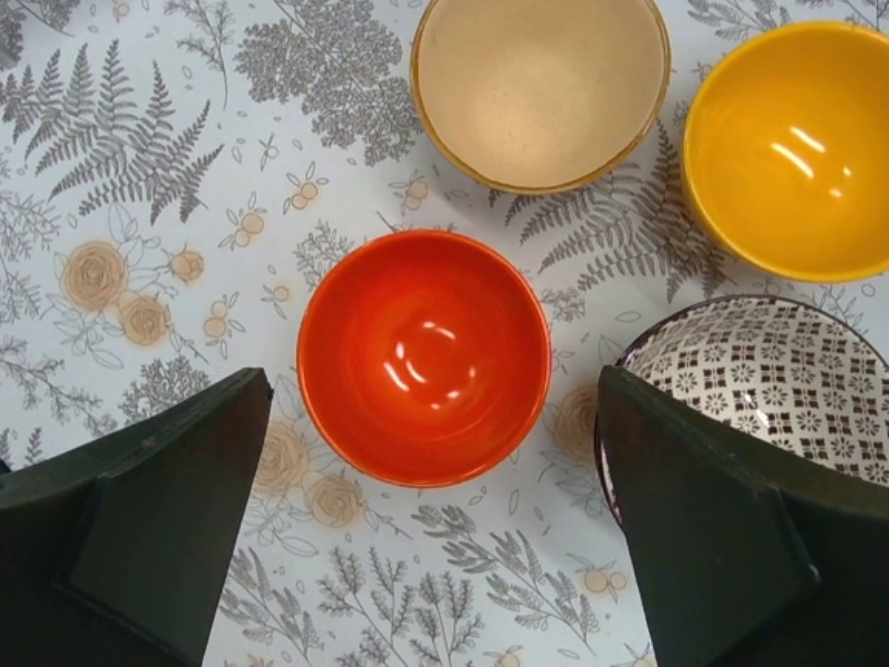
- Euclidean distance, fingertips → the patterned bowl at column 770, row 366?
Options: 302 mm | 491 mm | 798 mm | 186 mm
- 186 mm
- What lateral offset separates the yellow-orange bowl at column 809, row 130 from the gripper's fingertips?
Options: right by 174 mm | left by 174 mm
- right by 174 mm
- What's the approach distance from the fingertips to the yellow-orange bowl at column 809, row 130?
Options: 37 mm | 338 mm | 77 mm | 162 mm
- 162 mm
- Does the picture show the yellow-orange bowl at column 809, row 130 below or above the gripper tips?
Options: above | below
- above
